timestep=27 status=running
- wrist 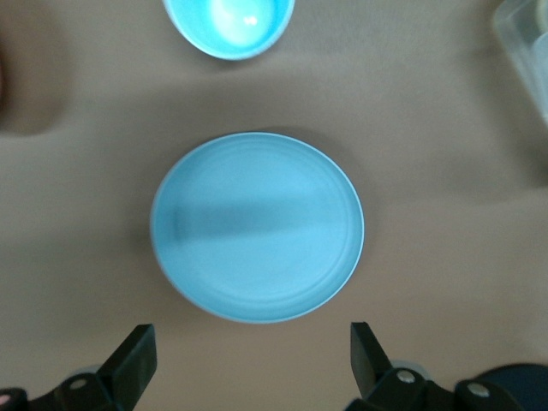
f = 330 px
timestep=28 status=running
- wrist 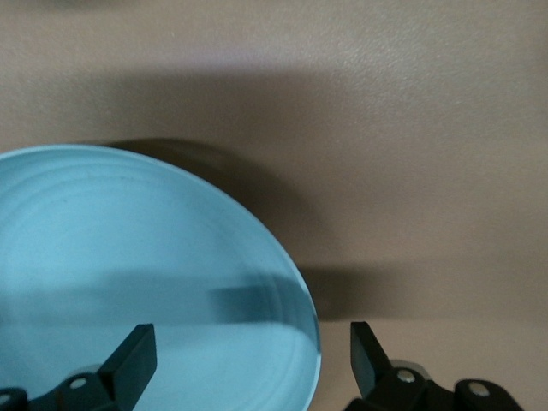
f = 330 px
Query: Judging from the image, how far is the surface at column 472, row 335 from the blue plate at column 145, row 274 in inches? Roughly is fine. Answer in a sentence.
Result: Measured point to point, the surface at column 472, row 335 and the blue plate at column 145, row 274 are 7 inches apart.
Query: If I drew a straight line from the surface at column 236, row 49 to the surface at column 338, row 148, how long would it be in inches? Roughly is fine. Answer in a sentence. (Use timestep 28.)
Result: distance from the surface at column 236, row 49 to the surface at column 338, row 148 is roughly 2 inches
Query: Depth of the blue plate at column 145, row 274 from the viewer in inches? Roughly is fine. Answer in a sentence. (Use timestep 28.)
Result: By my estimate, the blue plate at column 145, row 274 is 7 inches from the camera.
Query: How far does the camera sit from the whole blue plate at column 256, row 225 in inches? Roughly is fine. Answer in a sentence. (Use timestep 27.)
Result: Along the camera's viewing axis, the whole blue plate at column 256, row 225 is 13 inches out.
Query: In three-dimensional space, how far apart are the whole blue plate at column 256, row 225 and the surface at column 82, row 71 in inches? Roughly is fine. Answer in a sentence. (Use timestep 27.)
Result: Measured point to point, the whole blue plate at column 256, row 225 and the surface at column 82, row 71 are 8 inches apart.
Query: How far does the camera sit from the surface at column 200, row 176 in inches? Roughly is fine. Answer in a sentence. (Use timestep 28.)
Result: The range from the camera to the surface at column 200, row 176 is 6 inches.
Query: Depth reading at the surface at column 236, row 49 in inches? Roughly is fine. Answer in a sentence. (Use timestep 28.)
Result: Relative to the camera, the surface at column 236, row 49 sits at a depth of 5 inches.
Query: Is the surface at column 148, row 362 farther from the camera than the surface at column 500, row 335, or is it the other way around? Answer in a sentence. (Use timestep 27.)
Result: Of the two, the surface at column 148, row 362 and the surface at column 500, row 335, the farther is the surface at column 500, row 335.
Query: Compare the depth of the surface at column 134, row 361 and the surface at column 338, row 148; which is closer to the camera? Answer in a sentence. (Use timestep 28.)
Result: In the depth comparison of the surface at column 134, row 361 and the surface at column 338, row 148, the closer one is the surface at column 134, row 361.
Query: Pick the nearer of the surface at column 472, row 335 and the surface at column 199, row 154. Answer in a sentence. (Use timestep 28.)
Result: In the comparison between the surface at column 472, row 335 and the surface at column 199, row 154, the closer to the camera is the surface at column 199, row 154.
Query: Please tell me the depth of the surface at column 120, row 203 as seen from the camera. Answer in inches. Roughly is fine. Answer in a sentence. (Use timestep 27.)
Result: The camera sees the surface at column 120, row 203 at a depth of 13 inches.
